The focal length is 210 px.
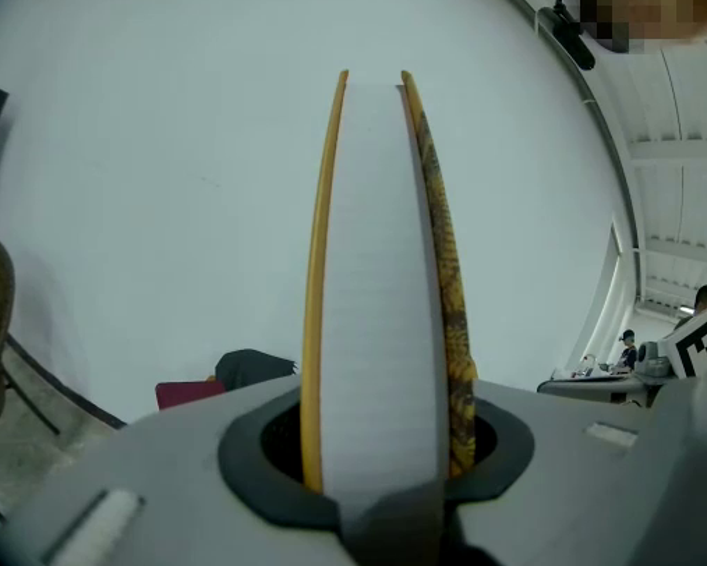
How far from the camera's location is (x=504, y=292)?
2.404 ft

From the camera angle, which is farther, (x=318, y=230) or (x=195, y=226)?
(x=195, y=226)

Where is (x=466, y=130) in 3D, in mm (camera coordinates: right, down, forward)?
(361, -501, 528)

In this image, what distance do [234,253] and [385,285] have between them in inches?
19.64

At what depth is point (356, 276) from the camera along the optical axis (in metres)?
0.08

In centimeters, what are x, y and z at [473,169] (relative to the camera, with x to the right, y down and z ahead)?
(39.0, -37.4, 56.8)

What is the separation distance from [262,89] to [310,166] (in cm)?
24.2

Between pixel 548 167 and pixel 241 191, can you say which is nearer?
pixel 241 191

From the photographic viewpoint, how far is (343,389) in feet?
0.23

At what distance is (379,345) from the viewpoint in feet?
0.24

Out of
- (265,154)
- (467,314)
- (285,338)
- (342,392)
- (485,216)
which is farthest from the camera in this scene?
(467,314)

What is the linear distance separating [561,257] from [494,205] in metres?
0.66

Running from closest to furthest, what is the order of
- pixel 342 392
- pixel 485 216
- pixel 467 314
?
pixel 342 392 → pixel 485 216 → pixel 467 314

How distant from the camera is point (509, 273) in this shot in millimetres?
719

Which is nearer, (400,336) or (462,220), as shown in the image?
(400,336)

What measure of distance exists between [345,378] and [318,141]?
1.792ft

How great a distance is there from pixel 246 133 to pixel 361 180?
0.51 meters

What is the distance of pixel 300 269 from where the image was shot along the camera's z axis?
523 mm

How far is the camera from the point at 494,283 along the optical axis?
2.315 ft

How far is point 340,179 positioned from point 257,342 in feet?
1.81

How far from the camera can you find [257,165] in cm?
43.6

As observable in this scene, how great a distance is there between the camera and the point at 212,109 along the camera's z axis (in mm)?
369

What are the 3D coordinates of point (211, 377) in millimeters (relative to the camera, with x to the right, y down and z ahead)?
(-383, 254, 495)
